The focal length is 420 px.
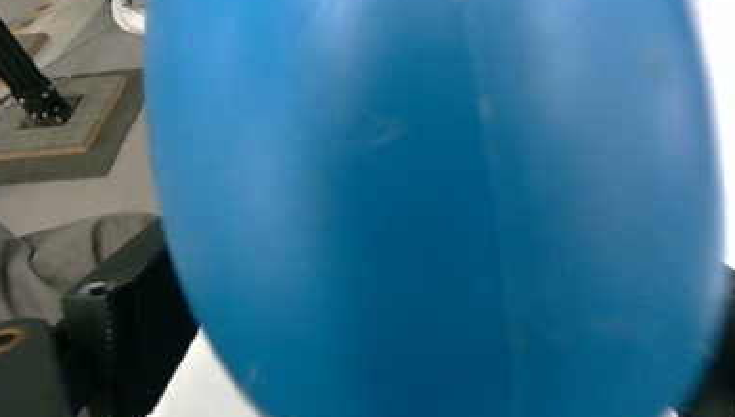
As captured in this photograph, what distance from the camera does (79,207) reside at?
113.9 centimetres

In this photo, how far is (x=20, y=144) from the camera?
4.244 feet

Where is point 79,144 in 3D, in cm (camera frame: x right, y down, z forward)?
(-91.4, -20.4, 127.2)

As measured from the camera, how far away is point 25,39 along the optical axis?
178.8 cm

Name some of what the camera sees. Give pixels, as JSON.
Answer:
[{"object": "blue wall", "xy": [437, 201]}]

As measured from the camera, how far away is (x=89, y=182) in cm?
119.8

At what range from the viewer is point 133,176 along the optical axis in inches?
47.29

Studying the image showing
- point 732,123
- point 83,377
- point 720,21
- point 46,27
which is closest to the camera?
point 83,377

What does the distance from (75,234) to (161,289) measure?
32.0cm

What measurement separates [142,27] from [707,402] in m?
2.047

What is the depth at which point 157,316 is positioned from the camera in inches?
2.80

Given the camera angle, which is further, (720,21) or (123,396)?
(720,21)

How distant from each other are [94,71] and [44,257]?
163.7cm

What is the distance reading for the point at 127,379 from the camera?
0.065 m

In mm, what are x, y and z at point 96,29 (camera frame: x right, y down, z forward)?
(-1248, -825, 1839)

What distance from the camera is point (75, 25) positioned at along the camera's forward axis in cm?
187.7

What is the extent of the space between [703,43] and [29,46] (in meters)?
2.323
